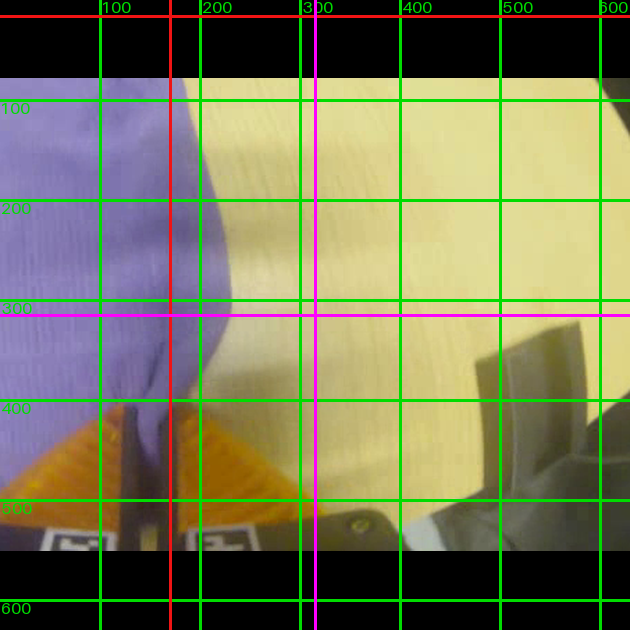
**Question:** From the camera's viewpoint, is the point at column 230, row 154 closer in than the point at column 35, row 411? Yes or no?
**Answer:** no

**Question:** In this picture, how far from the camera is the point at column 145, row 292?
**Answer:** around 12.8 cm

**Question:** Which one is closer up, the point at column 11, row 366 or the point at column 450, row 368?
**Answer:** the point at column 11, row 366

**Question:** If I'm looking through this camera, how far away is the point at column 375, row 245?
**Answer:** around 16.5 cm

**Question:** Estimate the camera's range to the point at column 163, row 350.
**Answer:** around 13.1 cm

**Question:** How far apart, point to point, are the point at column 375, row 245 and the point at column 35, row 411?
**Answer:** around 12.9 cm

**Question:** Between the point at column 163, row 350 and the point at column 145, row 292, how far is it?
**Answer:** around 2.0 cm

